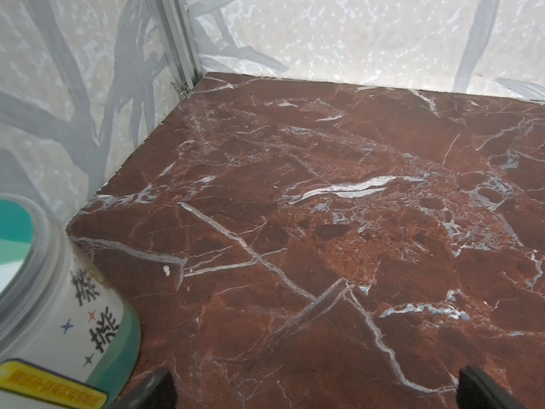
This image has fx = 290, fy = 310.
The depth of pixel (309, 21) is 38.5 cm.
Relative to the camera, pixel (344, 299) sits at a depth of 18.3 cm.
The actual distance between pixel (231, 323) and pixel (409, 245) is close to 13.5 cm.
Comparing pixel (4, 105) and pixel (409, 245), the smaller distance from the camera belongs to pixel (409, 245).
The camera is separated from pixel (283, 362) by 16.4 cm.
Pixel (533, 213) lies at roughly 20.7 cm from the camera.
